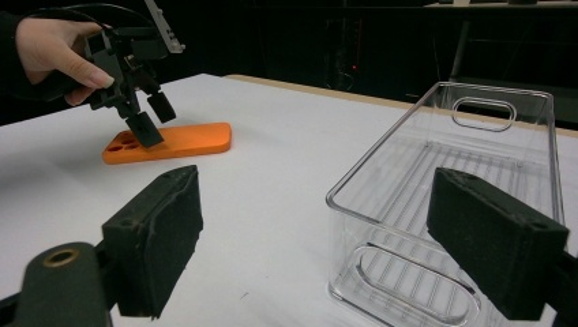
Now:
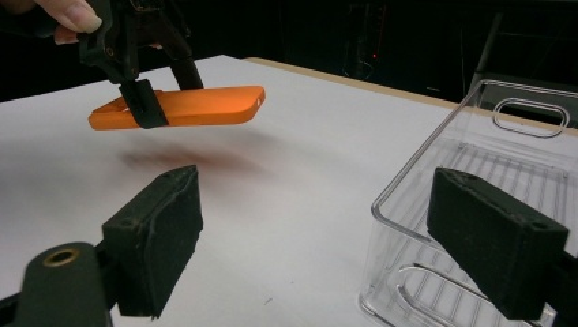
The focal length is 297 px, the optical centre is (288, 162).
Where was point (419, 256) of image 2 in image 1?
[372, 238]
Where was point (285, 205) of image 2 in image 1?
[262, 208]
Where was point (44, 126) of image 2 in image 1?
[26, 149]
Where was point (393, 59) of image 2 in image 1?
[372, 69]
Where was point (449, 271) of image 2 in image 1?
[398, 248]
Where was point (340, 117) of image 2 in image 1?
[315, 125]
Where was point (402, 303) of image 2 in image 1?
[365, 285]
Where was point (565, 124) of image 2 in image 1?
[513, 118]
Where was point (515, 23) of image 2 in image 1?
[482, 30]
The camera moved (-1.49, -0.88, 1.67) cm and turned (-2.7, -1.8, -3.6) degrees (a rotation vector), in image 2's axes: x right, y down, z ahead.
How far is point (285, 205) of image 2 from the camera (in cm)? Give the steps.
Match in image 1: (262, 208)
Lens distortion: small
Without the rotation = (262, 208) rotated by (2.7, 1.8, 3.6) degrees = (269, 192)
Shift in x = 269 - 285 = -16 px
Pixels from centre = 269 - 288 = -19 px
Depth = (focal length * move right - pixels from centre * move ahead) / shift = (297 * (-1.49) - (-19) * 1.67) / (-16) = (-442.53 - (-31.73)) / (-16) = -410.8 / (-16) = 25.7 cm
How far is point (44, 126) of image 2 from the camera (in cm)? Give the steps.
Match in image 1: (26, 149)
Lens distortion: small
Without the rotation = (26, 149) rotated by (2.7, 1.8, 3.6) degrees = (43, 120)
Shift in y = 120 - 126 = -6 px, too small to triangulate
Estimated depth ~ 38.3 cm
